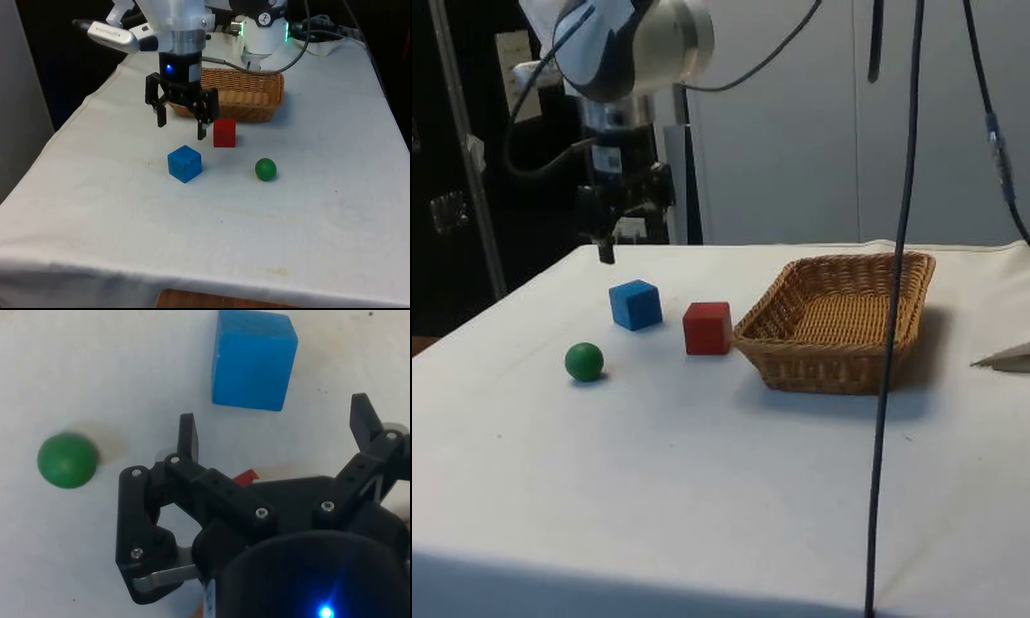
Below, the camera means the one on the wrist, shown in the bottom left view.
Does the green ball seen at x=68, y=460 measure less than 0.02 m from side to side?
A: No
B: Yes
A

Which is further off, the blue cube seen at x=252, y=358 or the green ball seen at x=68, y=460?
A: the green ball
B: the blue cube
A

